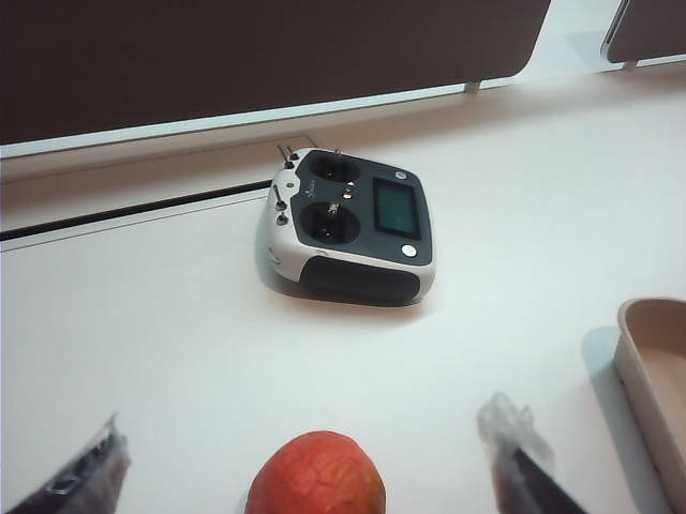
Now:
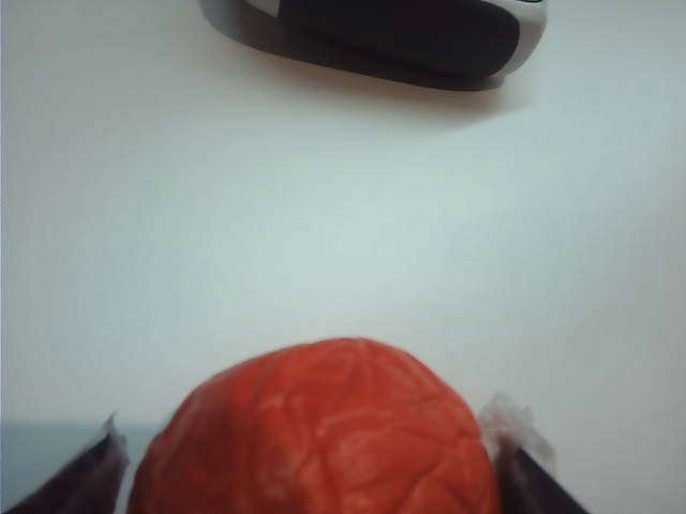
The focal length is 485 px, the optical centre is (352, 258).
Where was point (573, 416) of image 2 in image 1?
[453, 484]
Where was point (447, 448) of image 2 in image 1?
[357, 469]
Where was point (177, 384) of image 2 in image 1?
[254, 473]
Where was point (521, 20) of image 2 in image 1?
[419, 275]
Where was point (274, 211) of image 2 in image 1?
[297, 384]
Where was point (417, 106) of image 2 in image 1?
[372, 318]
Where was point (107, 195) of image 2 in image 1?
[217, 382]
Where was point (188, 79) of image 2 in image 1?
[252, 317]
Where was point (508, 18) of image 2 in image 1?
[411, 275]
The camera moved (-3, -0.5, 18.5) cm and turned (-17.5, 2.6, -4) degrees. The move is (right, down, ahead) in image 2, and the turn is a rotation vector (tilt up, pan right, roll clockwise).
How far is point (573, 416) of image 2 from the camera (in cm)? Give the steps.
Match in image 1: (453, 484)
Lens distortion: small
Corrected for the turn = (453, 484) rotated by (17.5, -2.6, 4) degrees = (413, 326)
Disparity in x = 413 - 573 = -160 px
Pixels from centre = 413 - 352 = 61 px
Depth = (focal length * move right - pixels from centre * move ahead) / disparity = (485 * (-3) - 61 * 18.5) / (-160) = (-1455 - 1128.5) / (-160) = -2583.5 / (-160) = 16.1 cm
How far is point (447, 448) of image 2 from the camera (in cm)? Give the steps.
Match in image 1: (357, 469)
Lens distortion: small
Corrected for the turn = (357, 469) rotated by (17.5, -2.6, 4) degrees = (327, 308)
Disparity in y = 308 - 448 = -140 px
Pixels from centre = 308 - 258 = 50 px
Depth = (focal length * move down - pixels from centre * move ahead) / disparity = (485 * (-0.5) - 50 * 18.5) / (-140) = (-242.5 - 925) / (-140) = -1167.5 / (-140) = 8.3 cm
